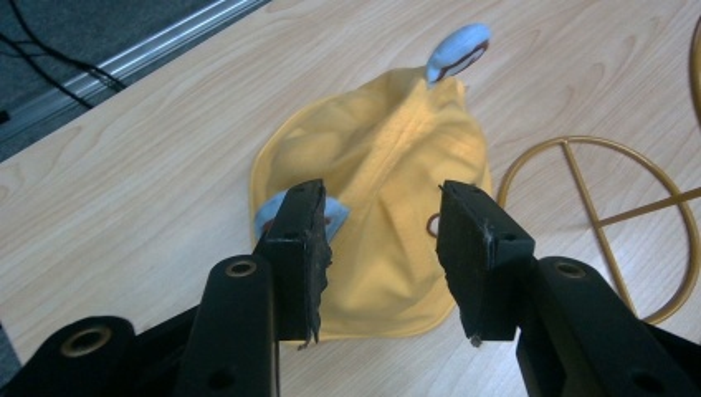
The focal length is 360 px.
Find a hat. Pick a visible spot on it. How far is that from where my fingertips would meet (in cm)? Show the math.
Where the fingertips would meet: pixel (383, 219), depth ~ 11.2 cm
Hat: pixel (387, 138), depth ~ 16.3 cm
Ahead = object depth - fingertip depth = 16.3 - 11.2 = 5.1 cm
Right of the fingertips ~ 0.7 cm
Down from the fingertips ~ -3.4 cm
Distance = sqrt(ahead**2 + right**2 + down**2) = sqrt(5.1**2 + 0.7**2 + (-3.4)**2) = 6.2 cm
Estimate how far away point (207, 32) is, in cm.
108.1
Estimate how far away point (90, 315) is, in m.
0.27
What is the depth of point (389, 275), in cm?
20.4
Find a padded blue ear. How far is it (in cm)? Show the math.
Location: (463, 45)
Edge pixels: (426, 72), (488, 31)
Span in pixels = sqrt((488 - 426)**2 + (72 - 31)**2) = 74 px
Real span ~ 3.4 cm
Depth = focal length * real span / span in pixels = 360 * 3.4 / 74 = 16.5 cm
